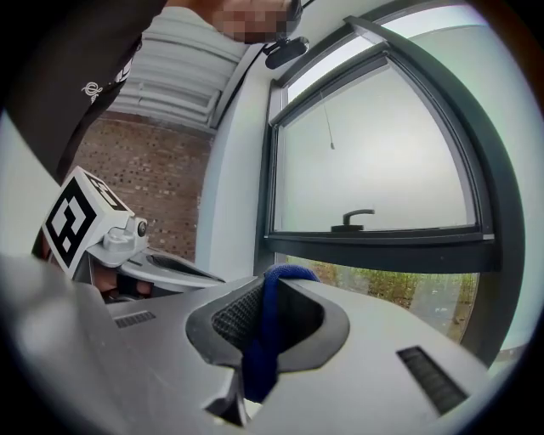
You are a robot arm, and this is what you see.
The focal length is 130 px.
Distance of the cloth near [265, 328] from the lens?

9.2 cm.

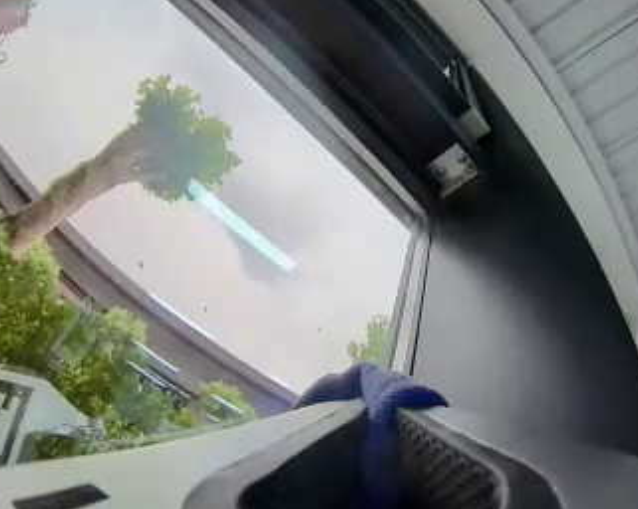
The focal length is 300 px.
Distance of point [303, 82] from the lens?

25.4 cm.

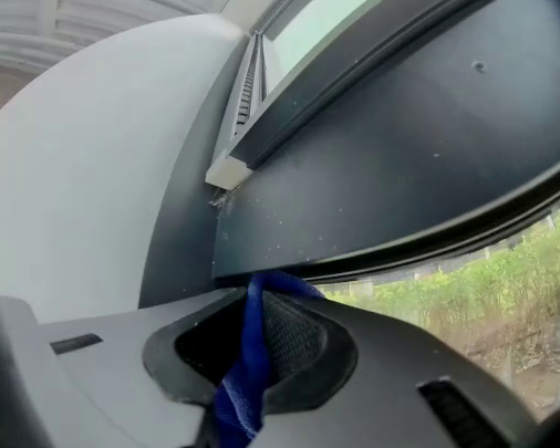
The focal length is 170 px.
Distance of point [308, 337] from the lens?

7.1 cm.

